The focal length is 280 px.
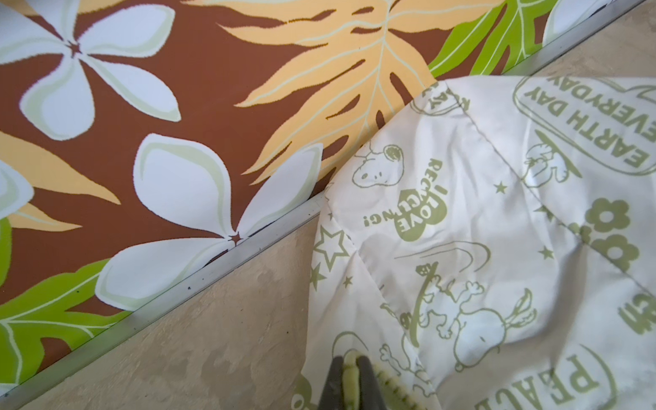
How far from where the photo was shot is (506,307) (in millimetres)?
150

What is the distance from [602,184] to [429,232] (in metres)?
0.103

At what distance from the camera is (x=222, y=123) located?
21.4cm

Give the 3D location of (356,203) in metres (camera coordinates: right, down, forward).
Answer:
(0.021, -0.001, 0.204)

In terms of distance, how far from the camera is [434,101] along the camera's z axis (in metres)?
0.215

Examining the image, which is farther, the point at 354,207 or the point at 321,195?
the point at 321,195

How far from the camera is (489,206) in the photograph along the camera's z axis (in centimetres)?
17.8

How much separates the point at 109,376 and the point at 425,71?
35.3cm

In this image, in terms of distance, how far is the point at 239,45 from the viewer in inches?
7.42

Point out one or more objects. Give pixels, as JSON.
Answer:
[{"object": "zipper", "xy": [411, 405]}]

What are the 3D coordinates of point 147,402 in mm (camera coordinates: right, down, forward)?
(-125, 128, 204)

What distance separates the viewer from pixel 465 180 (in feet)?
0.611

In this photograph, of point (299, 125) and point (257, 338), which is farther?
point (299, 125)

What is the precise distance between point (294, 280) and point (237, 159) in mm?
101

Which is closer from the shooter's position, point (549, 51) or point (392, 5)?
point (392, 5)

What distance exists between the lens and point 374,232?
0.625 feet

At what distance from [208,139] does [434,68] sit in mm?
208

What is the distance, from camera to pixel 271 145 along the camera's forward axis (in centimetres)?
24.1
